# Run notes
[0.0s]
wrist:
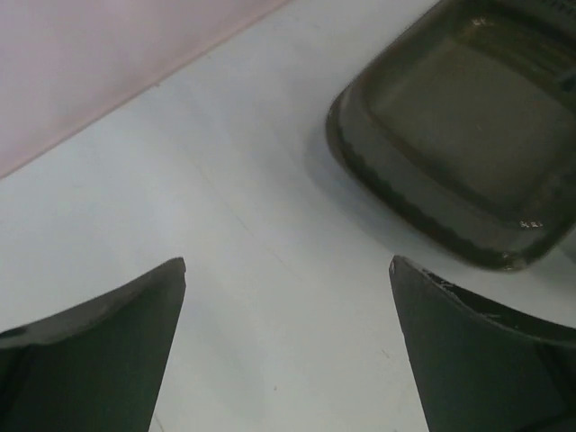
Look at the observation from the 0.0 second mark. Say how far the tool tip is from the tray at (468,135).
14.6 inches.
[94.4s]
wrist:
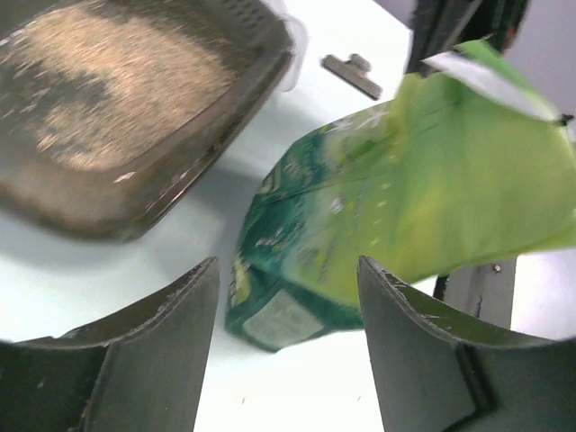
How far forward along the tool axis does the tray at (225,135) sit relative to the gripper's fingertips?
7.9 inches.
